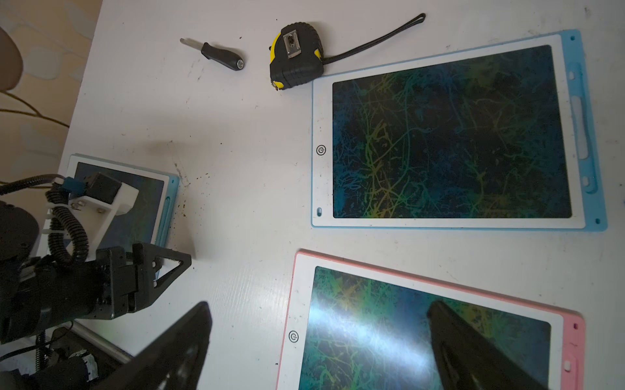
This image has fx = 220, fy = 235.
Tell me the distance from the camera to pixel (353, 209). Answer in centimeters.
About 26.3 cm

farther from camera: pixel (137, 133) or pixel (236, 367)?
Pixel (137, 133)

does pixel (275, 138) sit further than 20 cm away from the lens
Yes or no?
Yes

